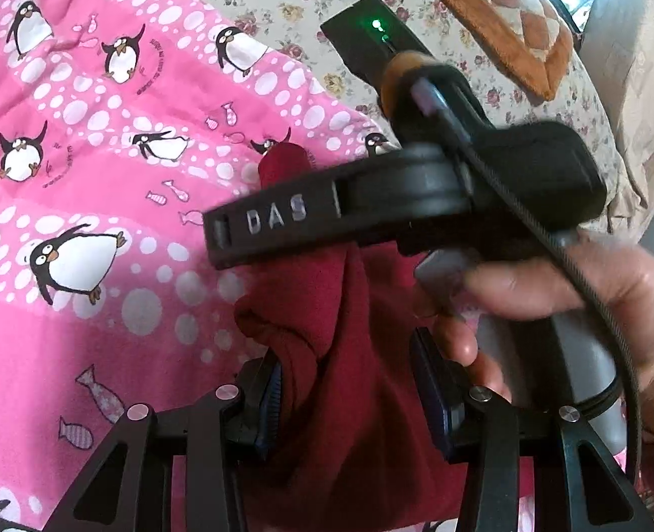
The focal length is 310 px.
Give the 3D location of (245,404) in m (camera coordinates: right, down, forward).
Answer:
(-0.024, 0.039, 0.080)

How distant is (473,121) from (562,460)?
9.3 cm

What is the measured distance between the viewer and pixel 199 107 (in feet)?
0.795

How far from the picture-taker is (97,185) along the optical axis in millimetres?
150

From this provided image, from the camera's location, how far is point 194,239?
171 millimetres

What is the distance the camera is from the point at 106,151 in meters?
0.173

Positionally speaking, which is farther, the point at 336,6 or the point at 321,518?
the point at 336,6

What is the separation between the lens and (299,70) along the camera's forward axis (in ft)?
0.840

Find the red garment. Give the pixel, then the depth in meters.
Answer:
[335,415], 0.106 meters

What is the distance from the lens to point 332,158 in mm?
300

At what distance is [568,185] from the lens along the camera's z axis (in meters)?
0.057

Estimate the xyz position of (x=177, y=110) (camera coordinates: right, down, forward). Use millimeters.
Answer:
(-138, -138, 232)

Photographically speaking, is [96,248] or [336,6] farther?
[336,6]

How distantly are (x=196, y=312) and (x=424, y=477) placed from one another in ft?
0.412

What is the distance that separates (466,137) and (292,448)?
11.6 cm

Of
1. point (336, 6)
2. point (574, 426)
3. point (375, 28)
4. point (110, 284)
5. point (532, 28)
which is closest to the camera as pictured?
point (574, 426)

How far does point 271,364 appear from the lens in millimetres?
99

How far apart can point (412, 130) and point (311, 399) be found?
3.91 inches
